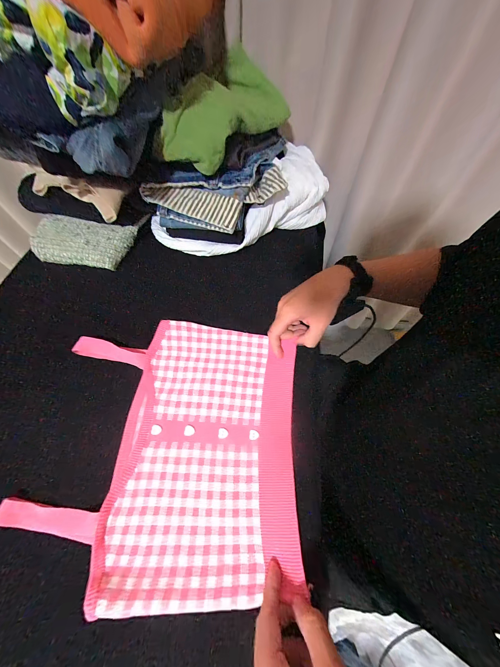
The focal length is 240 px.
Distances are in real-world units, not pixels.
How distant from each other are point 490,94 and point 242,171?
1.517 ft

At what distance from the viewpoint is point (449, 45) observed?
0.42 metres

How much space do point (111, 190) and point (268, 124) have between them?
0.34 m

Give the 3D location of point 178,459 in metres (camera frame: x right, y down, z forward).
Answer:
(-0.091, 0.162, 0.301)

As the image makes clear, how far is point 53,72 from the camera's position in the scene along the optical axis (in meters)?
0.27

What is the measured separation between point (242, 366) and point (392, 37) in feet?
2.68

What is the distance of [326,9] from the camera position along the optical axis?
1.605ft

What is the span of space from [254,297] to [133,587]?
53.3 centimetres

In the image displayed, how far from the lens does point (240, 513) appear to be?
27.3 cm

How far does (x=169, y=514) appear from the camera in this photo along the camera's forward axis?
274 millimetres

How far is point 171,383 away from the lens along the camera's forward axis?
0.35 m

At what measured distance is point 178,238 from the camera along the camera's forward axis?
0.48m

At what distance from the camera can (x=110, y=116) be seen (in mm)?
290

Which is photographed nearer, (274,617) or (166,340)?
(274,617)

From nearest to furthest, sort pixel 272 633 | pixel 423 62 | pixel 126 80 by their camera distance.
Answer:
pixel 272 633 < pixel 126 80 < pixel 423 62

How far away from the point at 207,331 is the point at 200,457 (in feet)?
0.60

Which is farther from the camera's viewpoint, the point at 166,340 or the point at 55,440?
the point at 55,440

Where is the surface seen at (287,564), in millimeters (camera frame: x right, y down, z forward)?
(39, 242, 246)

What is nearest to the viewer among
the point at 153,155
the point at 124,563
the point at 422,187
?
the point at 124,563

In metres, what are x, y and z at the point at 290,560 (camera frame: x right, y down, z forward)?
(0.043, 0.239, 0.248)

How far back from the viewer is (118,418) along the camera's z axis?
591mm

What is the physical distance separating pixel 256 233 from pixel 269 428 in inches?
14.65
